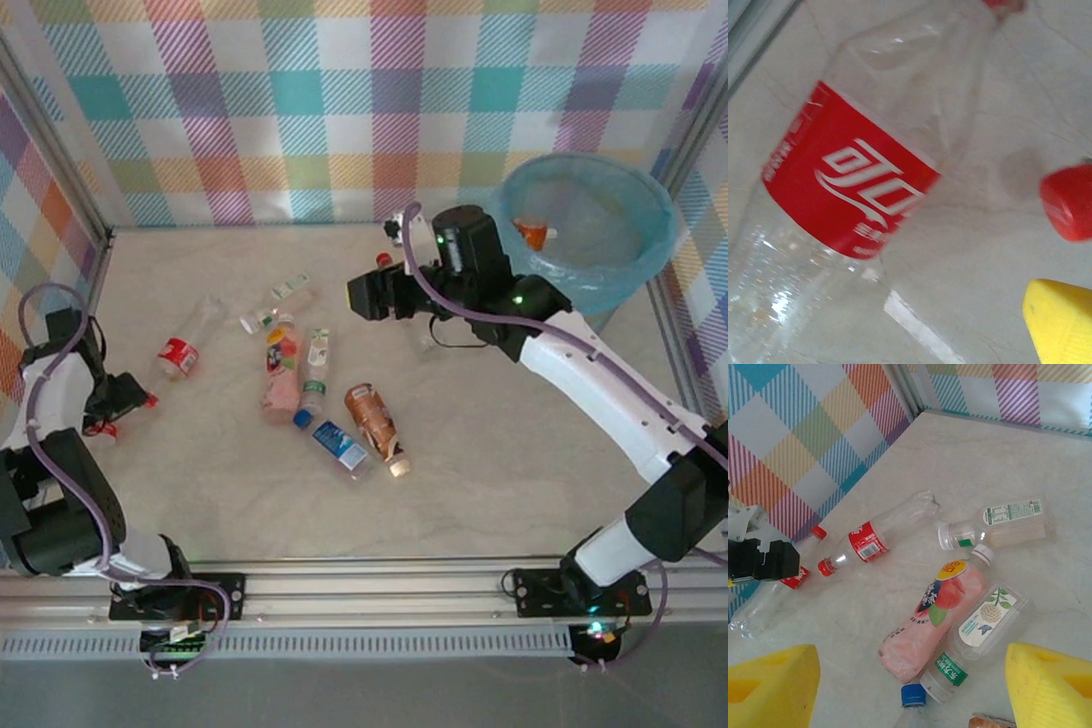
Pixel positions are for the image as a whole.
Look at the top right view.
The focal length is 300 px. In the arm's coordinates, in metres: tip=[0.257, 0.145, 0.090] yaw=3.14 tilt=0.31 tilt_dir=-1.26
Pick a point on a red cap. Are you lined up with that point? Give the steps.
Red cap: pixel (1081, 202)
Spot straight below the gripper: (879, 262)
Error right in the picture ≈ 0.075 m
Error up in the picture ≈ 0.025 m
Picture right, in the arm's axes = (cos(yaw), sin(yaw)) = (cos(3.14), sin(3.14)) = (-1.000, 0.002)
Picture up, in the arm's axes = (-sin(yaw), cos(yaw)) = (-0.002, -1.000)
Move = error right × picture right + error up × picture up = 0.075 × (-1.000, 0.002) + 0.025 × (-0.002, -1.000) = (-0.075, -0.025) m
New position = tip + move = (0.257, 0.145) + (-0.075, -0.025) = (0.182, 0.120) m
Length of the move = √((-0.075)² + (-0.025)²) = 0.079 m
Lined up (within 0.02 m)? 0.079 ≥ 0.02, so no
